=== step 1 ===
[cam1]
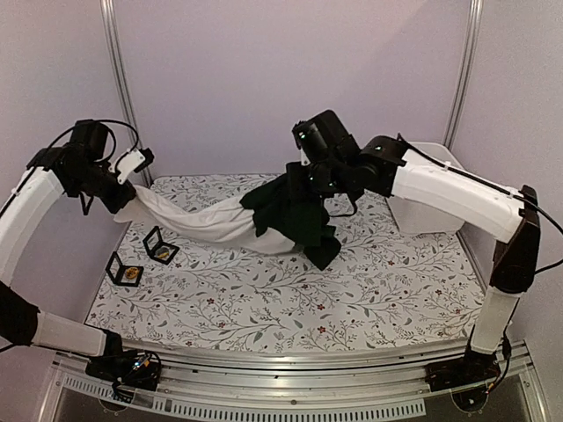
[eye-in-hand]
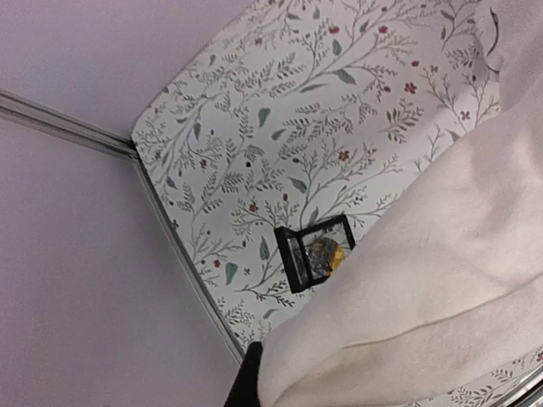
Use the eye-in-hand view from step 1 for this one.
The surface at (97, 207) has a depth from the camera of 41.5 centimetres.
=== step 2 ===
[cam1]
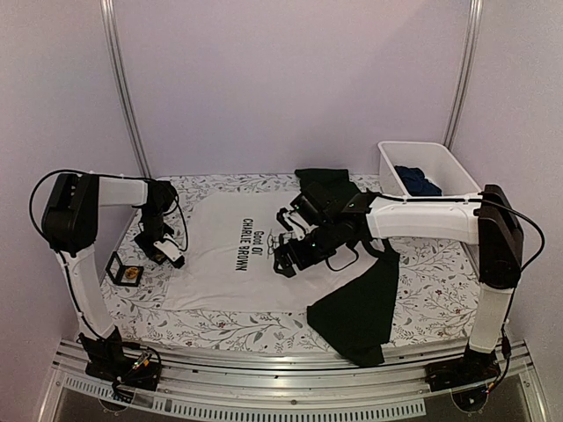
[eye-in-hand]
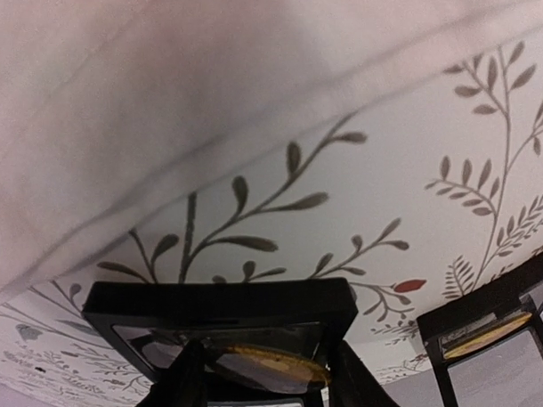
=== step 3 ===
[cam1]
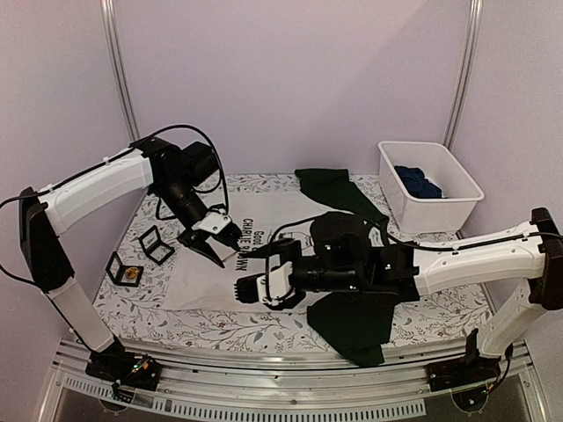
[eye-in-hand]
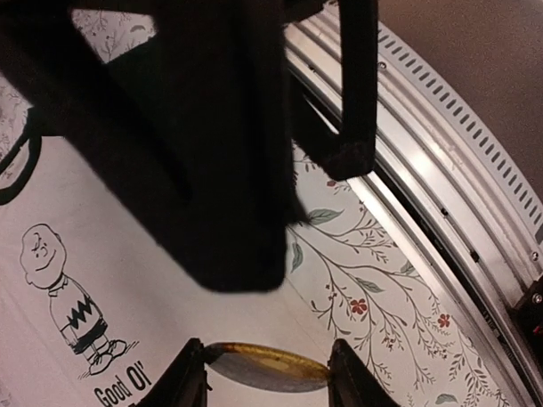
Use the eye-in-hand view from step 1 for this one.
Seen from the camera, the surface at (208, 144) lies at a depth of 45.8 centimetres.
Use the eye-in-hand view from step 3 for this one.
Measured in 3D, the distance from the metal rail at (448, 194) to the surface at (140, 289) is 33.6 centimetres.
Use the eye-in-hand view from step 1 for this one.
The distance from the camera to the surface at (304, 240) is 37.0 centimetres.
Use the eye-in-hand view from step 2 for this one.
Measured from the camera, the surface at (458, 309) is 9.5 centimetres away.
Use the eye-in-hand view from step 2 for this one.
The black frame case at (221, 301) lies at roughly 6.9 centimetres from the camera.
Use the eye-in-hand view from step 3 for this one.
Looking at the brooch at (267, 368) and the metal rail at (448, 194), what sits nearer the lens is the brooch.
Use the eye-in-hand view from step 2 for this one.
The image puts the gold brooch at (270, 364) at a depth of 7.9 centimetres.
